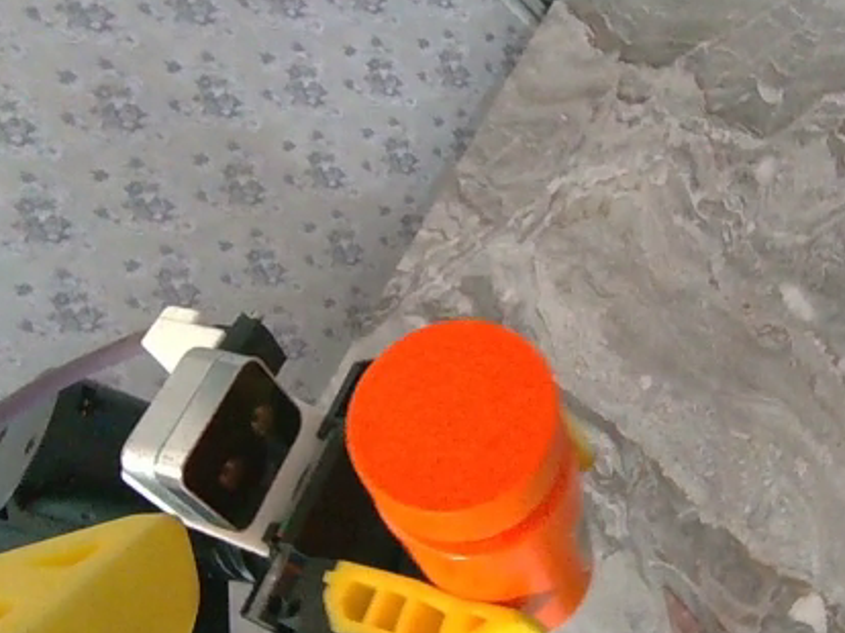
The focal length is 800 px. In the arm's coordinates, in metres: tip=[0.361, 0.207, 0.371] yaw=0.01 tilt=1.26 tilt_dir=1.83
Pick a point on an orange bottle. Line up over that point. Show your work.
Orange bottle: pixel (458, 435)
Where the gripper would land: below the picture
Offset right in the picture ≈ -0.054 m
Offset up in the picture ≈ 0.053 m
Picture right, in the arm's axes = (cos(yaw), sin(yaw)) = (cos(0.01), sin(0.01)) = (1.000, 0.010)
Picture up, in the arm's axes = (-sin(yaw), cos(yaw)) = (-0.010, 1.000)
Move = offset right × picture right + offset up × picture up = -0.054 × (1.000, 0.010) + 0.053 × (-0.010, 1.000) = (-0.055, 0.052) m
Target = tip + move = (0.361, 0.207) + (-0.055, 0.052) = (0.306, 0.259) m
Distance to move = √((-0.055)² + 0.052²) = 0.076 m
Lined up to begin with (within 0.02 m)? 0.076 ≥ 0.02, so no
